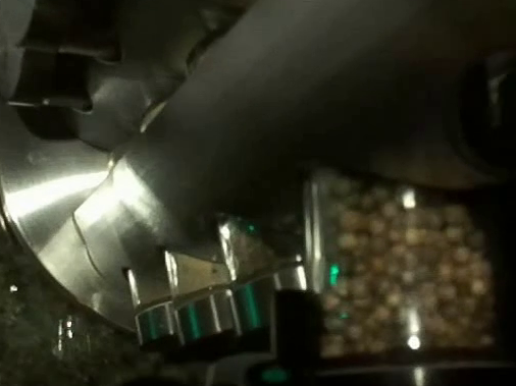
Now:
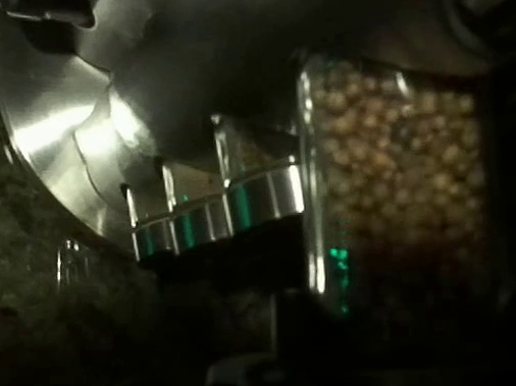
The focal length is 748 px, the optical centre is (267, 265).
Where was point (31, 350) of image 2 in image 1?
out of view
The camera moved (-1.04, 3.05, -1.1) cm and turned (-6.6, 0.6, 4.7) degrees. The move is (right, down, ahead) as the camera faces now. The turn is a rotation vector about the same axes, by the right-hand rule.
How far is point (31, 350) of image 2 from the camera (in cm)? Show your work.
Match in image 1: out of view, so can't triangulate
Depth ≈ 36.0 cm
